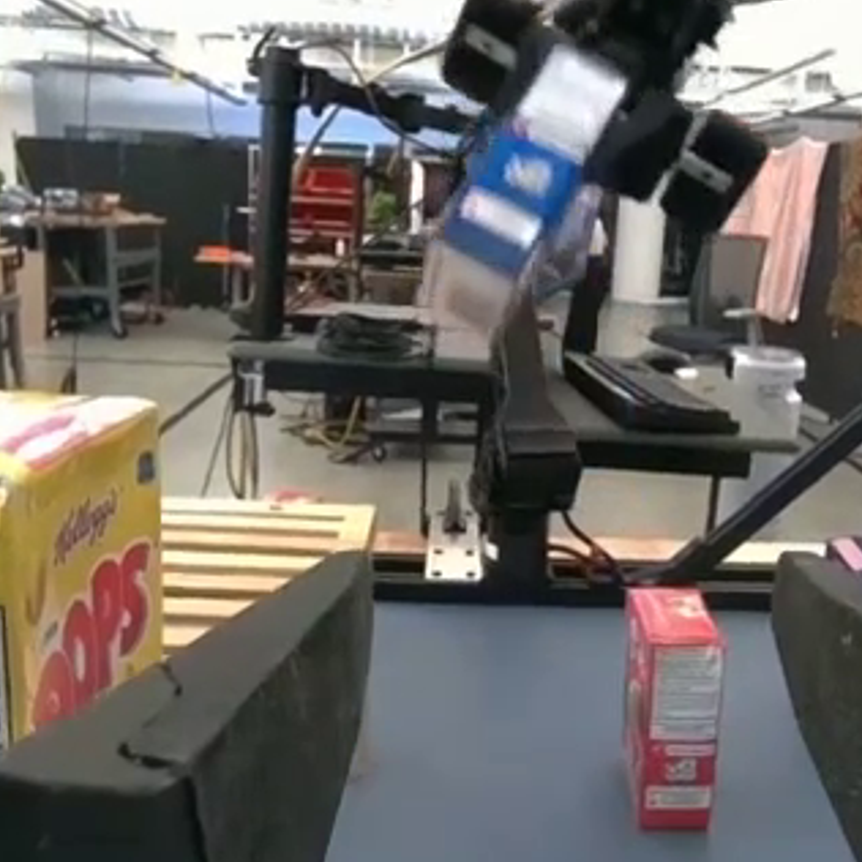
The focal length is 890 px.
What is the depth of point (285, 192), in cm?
122.4
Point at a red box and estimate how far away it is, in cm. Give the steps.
Pixel: (666, 726)
Opposite edges: (669, 828), (677, 591)
Size in pixels = sqrt((677 - 669)^2 + (828 - 591)^2) = 237 px
Actual size: about 13.2 cm
Depth = focal length * actual size / size in pixels = 890 * 13.2 / 237 = 49.6 cm
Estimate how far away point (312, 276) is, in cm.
505.0
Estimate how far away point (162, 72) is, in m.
5.143
